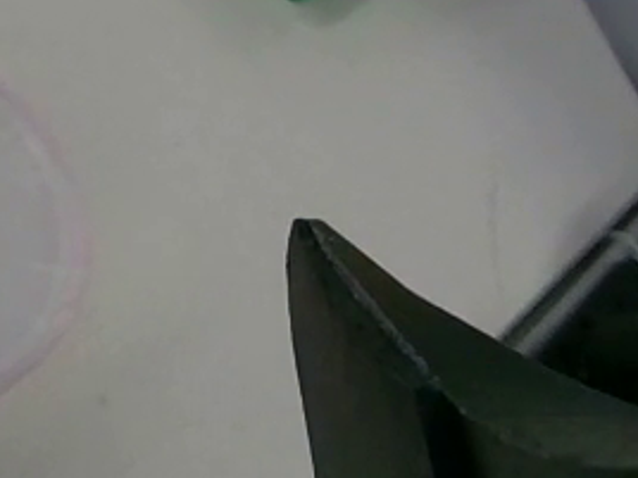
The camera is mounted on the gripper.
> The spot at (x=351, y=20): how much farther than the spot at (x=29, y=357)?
192 millimeters
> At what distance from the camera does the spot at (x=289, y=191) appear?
527 millimeters
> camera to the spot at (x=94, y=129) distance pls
451 millimeters
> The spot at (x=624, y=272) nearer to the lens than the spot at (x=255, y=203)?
nope
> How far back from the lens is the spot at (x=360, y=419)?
105 millimeters
